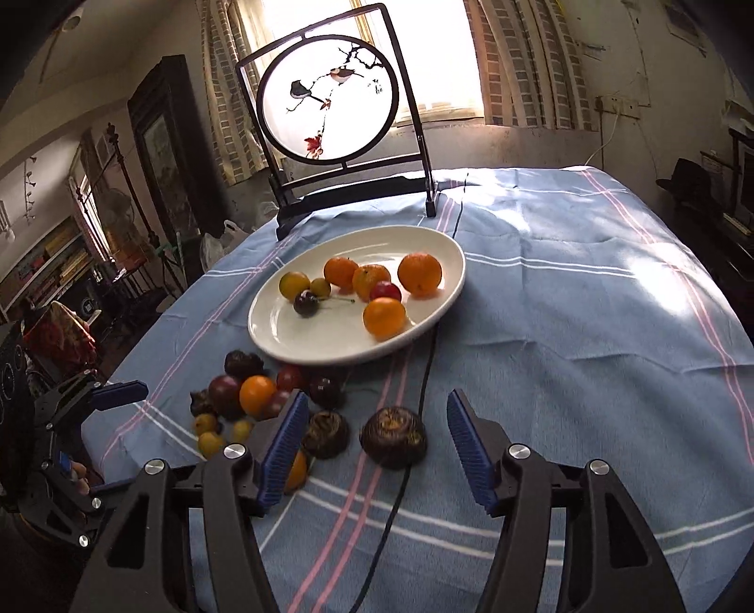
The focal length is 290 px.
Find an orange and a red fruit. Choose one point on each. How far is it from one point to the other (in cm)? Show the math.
Orange: at (420, 271), depth ≈ 28.2 cm
Red fruit: at (383, 290), depth ≈ 28.5 cm
Difference across the image ≈ 4.1 cm
Depth difference = 28.5 − 28.2 = 0.3 cm
Distance = √(difference across the image² + depth difference²) = √(4.1² + 0.3²) = 4.1 cm
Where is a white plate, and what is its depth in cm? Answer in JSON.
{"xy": [331, 337], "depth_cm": 29.4}
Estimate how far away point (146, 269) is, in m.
2.23
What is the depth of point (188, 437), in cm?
23.5
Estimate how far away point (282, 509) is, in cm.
16.3
